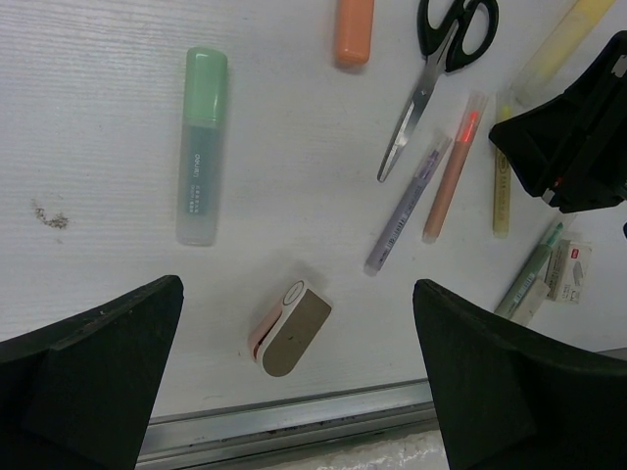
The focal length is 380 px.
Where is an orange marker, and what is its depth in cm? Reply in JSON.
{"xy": [353, 29], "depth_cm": 24.4}
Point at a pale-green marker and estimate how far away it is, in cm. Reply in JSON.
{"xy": [201, 147], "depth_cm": 23.0}
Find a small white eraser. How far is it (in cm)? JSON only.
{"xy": [570, 269], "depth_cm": 34.2}
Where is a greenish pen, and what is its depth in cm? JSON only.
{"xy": [529, 279], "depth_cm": 33.6}
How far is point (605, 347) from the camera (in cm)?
39.4
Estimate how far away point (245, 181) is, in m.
0.256
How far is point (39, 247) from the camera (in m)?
0.226
